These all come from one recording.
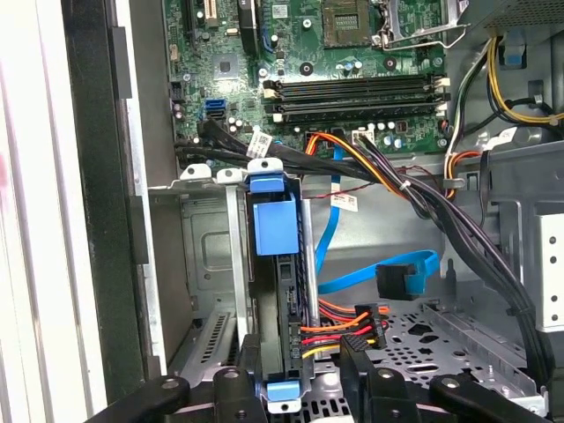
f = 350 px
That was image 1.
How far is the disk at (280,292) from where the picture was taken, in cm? 18.1
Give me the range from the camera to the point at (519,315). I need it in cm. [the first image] 20.8
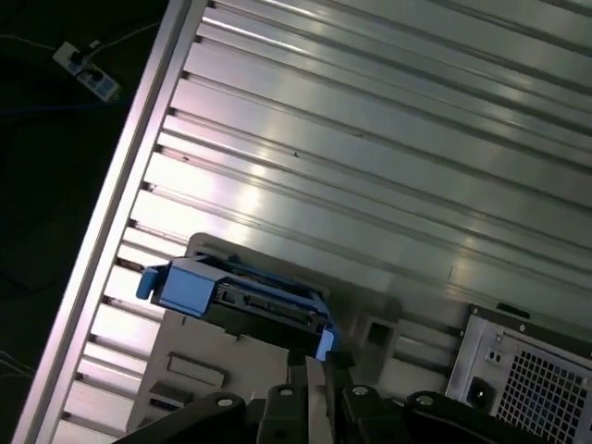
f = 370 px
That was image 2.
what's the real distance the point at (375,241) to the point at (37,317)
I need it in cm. 125.1
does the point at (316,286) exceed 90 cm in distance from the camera No.
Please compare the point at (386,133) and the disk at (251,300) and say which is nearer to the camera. disk at (251,300)
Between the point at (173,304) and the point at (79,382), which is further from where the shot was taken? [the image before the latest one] point at (79,382)
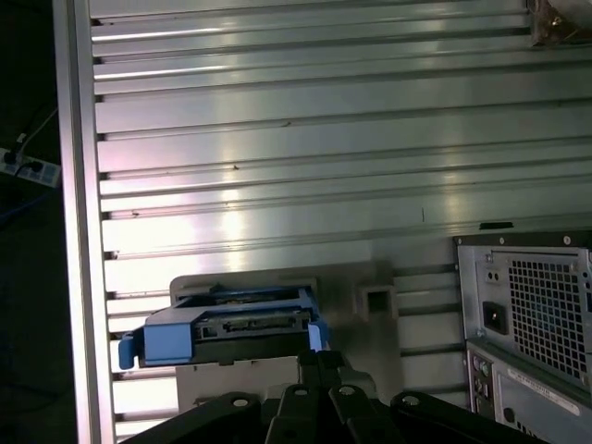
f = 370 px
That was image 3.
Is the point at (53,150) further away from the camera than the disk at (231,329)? Yes.
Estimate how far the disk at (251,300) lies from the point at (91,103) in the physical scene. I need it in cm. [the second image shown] 124.1
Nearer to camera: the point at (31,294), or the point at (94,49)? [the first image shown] point at (94,49)
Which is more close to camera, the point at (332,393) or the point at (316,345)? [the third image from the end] point at (316,345)
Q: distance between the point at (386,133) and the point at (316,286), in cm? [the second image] 16.9
